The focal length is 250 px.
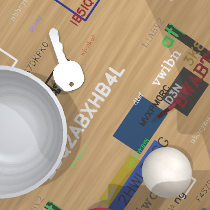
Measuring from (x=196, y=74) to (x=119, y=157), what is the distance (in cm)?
10.0

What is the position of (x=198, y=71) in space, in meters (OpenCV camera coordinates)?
(0.082, -0.030, 0.209)

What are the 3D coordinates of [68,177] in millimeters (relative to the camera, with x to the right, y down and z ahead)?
(-31, 64, 218)

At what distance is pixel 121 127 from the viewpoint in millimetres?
215

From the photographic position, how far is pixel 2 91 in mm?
215

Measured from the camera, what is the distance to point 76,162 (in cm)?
21.7

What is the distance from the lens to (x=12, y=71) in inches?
7.73

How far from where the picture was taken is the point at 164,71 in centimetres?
21.2

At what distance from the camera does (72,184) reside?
0.714 feet

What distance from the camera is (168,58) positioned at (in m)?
0.211

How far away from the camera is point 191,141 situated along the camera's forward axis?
210 millimetres
